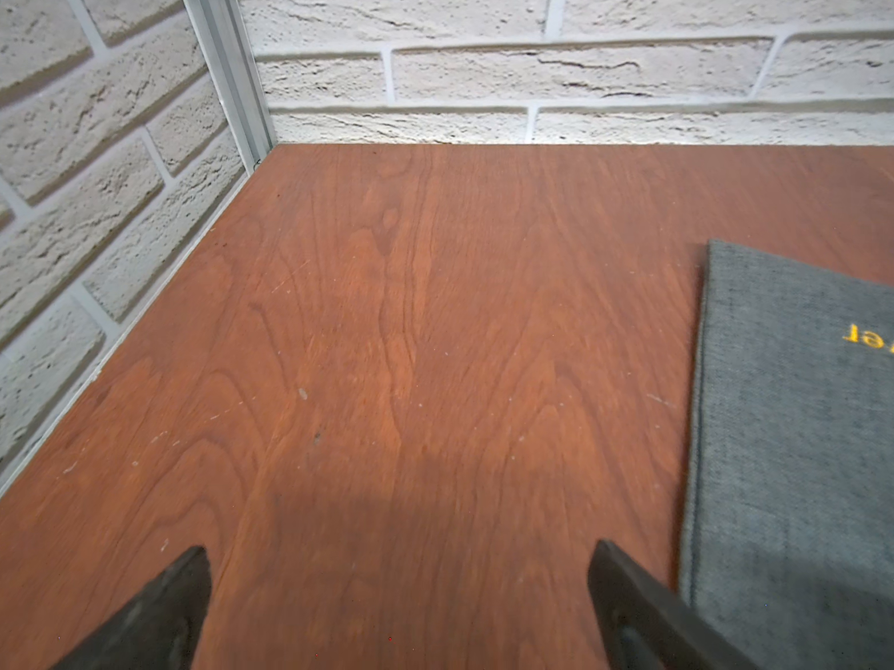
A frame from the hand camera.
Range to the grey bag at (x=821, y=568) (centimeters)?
The estimated depth of the grey bag from the camera is 13.9 cm.

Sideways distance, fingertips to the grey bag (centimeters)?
Measured sideways from the fingers, the position of the grey bag is 15.2 cm right.

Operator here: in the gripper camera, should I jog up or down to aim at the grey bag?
To be aimed dead at the grey bag, I should move in my camera view down.

